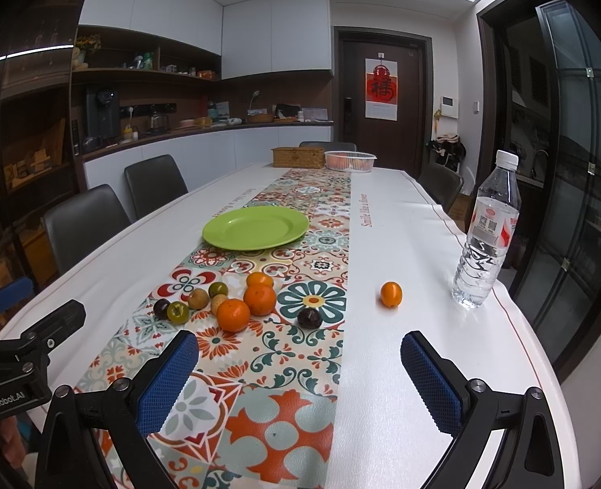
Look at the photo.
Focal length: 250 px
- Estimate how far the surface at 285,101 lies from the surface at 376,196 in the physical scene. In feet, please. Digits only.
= 6.1
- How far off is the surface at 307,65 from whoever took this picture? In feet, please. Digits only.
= 5.5
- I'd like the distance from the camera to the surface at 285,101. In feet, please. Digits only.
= 6.9
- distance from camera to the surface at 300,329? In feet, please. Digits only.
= 0.9
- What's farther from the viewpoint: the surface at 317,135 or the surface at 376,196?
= surface at 317,135
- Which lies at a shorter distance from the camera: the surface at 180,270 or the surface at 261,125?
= surface at 180,270
